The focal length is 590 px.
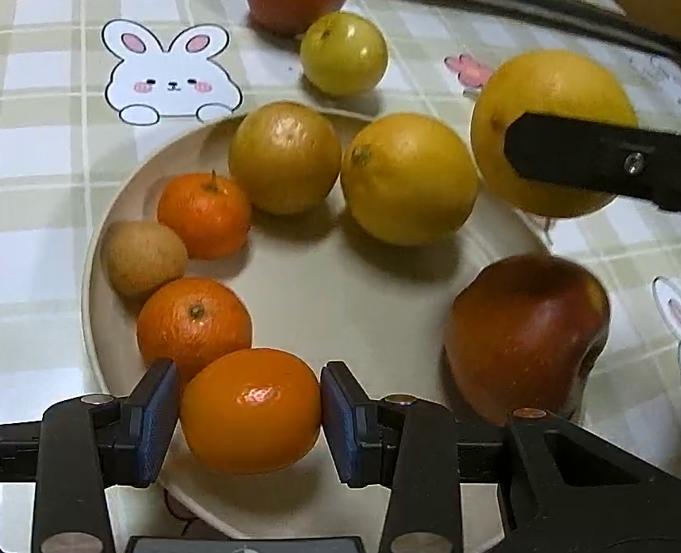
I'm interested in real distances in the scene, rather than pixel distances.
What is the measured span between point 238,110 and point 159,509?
20.0 centimetres

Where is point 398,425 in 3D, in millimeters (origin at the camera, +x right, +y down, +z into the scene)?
(11, 28, 110)

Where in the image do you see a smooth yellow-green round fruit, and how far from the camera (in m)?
(342, 53), 0.294 m

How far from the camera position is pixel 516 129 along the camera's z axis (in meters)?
0.158

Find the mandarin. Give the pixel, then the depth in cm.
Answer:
(251, 409), 13.4 cm

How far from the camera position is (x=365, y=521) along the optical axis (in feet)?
0.620

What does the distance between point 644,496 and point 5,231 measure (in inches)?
9.05

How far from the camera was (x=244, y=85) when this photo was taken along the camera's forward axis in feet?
1.000

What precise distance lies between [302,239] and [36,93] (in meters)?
0.152

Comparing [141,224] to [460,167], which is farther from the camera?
[460,167]

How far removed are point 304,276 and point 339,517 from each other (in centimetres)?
9.7

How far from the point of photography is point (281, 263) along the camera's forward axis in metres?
0.239

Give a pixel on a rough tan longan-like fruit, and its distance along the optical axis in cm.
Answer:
(147,257), 19.0 cm

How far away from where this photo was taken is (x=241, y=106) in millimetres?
294

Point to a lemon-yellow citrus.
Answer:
[410, 178]

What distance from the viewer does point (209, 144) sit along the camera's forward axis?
0.240 meters

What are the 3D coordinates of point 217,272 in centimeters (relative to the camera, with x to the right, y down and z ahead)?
(-4.8, -0.1, 22.7)

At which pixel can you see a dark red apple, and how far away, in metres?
(527,337), 0.189 metres

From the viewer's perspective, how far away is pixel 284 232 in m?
0.248

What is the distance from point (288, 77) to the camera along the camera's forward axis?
32.1cm

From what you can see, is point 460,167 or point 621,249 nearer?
point 460,167

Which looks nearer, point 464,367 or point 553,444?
point 553,444

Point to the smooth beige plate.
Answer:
(337, 309)
